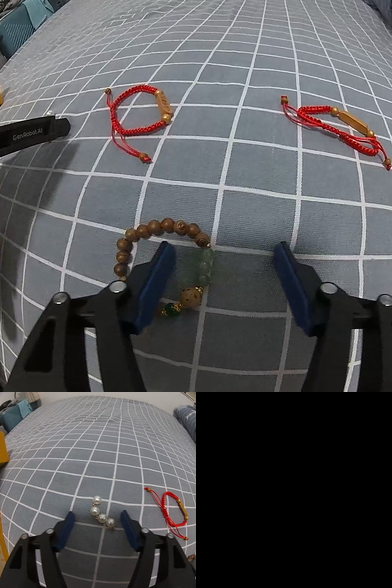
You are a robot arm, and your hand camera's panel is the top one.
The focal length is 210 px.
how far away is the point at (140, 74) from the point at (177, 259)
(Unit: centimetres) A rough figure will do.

20 cm

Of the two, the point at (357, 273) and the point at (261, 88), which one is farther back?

The point at (261, 88)

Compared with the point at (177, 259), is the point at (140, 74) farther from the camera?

Yes

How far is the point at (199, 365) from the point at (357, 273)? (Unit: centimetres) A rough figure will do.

11 cm

